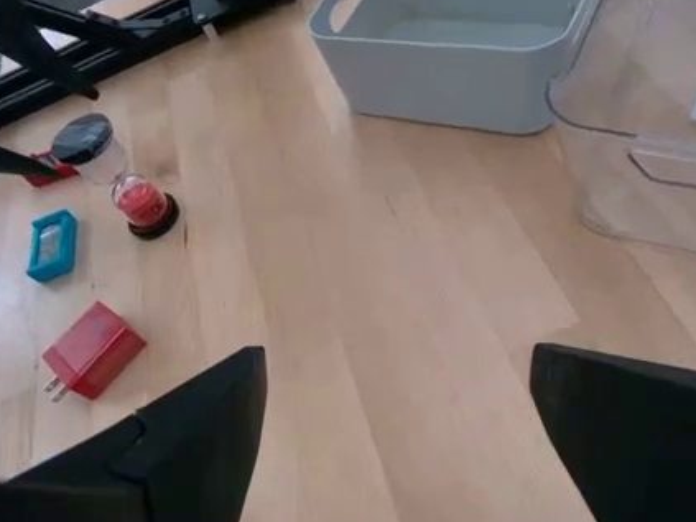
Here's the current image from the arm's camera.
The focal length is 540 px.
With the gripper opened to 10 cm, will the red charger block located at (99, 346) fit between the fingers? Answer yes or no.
yes
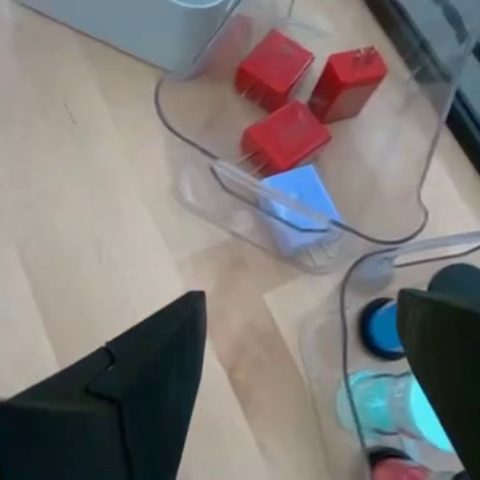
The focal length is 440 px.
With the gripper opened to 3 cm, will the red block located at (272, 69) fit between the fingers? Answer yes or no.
no
